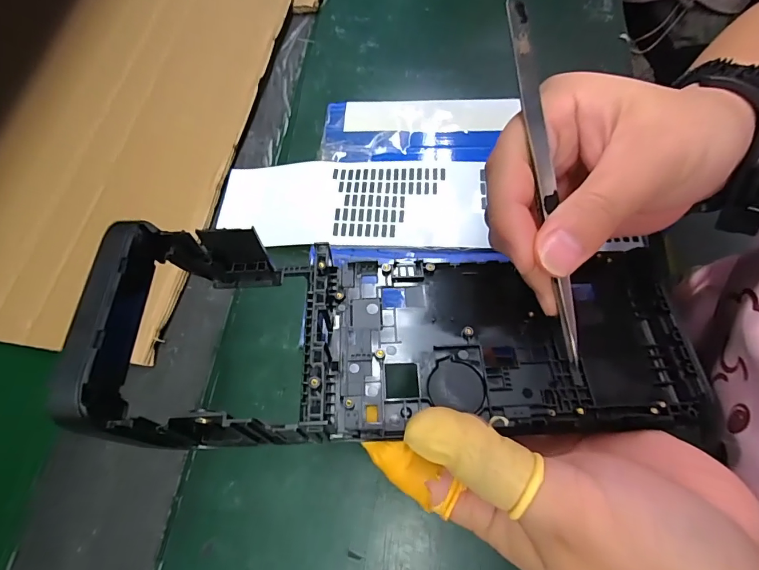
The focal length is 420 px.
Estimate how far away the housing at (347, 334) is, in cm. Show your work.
Edges: (54, 375), (712, 388)
Physical size ≈ 25.8 cm
Size in the image = √((712 - 54)² + (388 - 375)²) = 658 px
Depth = focal length × physical size / size in the image = 420 × 25.8 / 658 = 16.5 cm
